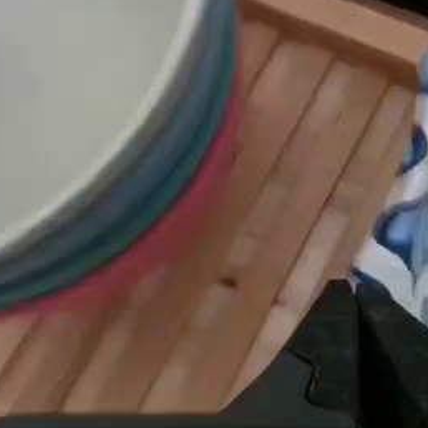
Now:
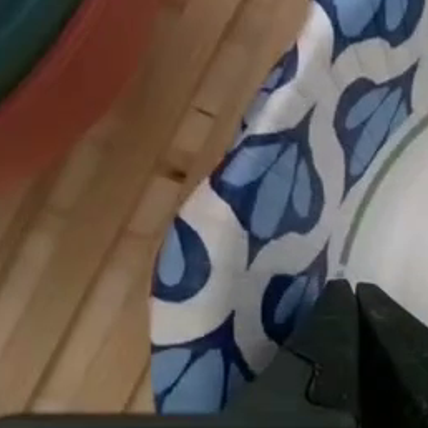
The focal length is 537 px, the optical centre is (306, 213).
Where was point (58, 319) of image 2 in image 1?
[129, 401]
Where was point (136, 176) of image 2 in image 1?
[197, 284]
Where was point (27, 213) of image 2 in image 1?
[107, 313]
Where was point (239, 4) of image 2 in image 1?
[280, 153]
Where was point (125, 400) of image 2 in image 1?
out of view
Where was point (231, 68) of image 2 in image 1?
[273, 201]
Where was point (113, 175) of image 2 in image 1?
[178, 283]
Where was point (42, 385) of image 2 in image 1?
out of view
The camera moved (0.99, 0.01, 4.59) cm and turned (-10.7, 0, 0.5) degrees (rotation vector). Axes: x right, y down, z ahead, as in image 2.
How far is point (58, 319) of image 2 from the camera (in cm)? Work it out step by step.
In image 1: (129, 401)
Lens distortion: small
Without the rotation = (129, 401) rotated by (10.7, 0, -0.5) degrees = (138, 296)
Disparity in x = 138 − 58 = 80 px
Pixels from centre = 138 − 306 = -168 px
Depth = (focal length × move right − pixels from centre × move ahead) / disparity = (537 × 0.99 − (-168) × 4.59) / 80 = (531.63 − (-771.12)) / 80 = 1302.75 / 80 = 16.3 cm
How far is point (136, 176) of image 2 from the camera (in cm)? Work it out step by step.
In image 1: (197, 284)
Lens distortion: small
Without the rotation = (197, 284) rotated by (10.7, 0, -0.5) degrees = (198, 184)
Disparity in x = 198 − 136 = 62 px
Pixels from centre = 198 − 306 = -108 px
Depth = (focal length × move right − pixels from centre × move ahead) / disparity = (537 × 0.99 − (-108) × 4.59) / 62 = (531.63 − (-495.72)) / 62 = 1027.35 / 62 = 16.6 cm
